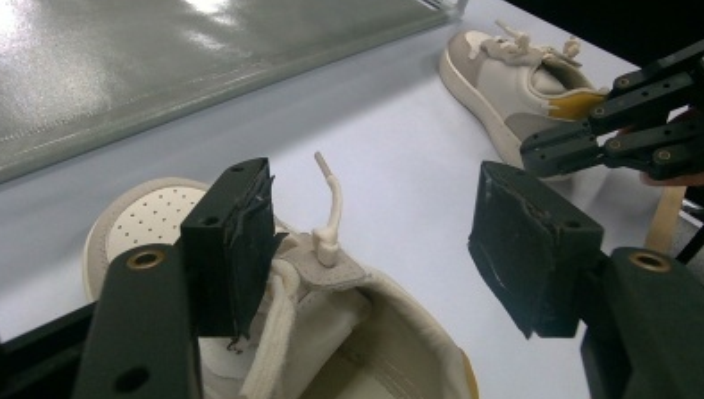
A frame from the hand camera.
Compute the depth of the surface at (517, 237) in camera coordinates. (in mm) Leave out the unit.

87

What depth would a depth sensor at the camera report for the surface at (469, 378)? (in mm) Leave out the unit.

118

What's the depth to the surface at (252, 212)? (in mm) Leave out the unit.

89

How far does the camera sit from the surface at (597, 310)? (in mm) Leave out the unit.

71

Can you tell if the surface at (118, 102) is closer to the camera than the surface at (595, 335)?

no

